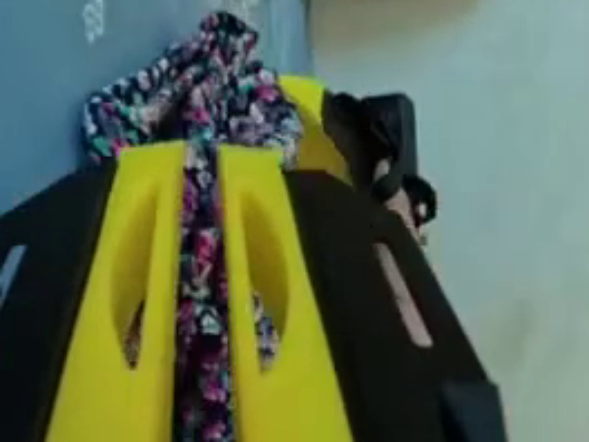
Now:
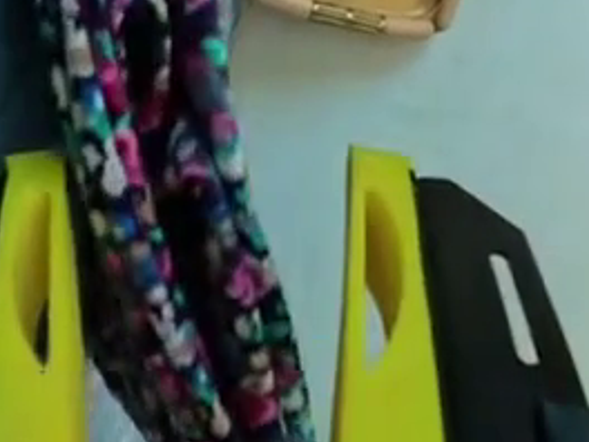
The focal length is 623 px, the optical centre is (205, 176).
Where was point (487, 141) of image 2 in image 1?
[568, 57]
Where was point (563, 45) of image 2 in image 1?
out of view
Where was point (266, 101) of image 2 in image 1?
[352, 59]
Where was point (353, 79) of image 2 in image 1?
[429, 24]
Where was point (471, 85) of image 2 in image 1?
[544, 8]
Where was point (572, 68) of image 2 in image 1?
out of view
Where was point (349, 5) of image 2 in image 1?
out of view
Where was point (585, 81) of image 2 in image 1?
out of view
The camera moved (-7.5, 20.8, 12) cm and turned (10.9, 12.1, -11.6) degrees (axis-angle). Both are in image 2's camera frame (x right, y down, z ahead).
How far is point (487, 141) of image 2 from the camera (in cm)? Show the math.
Match in image 1: (568, 57)
Lens distortion: too large to triangulate
Depth by eye ≈ 130.5 cm
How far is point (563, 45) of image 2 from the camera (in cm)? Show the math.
Match in image 1: out of view, so can't triangulate
Depth by eye ≈ 122.7 cm
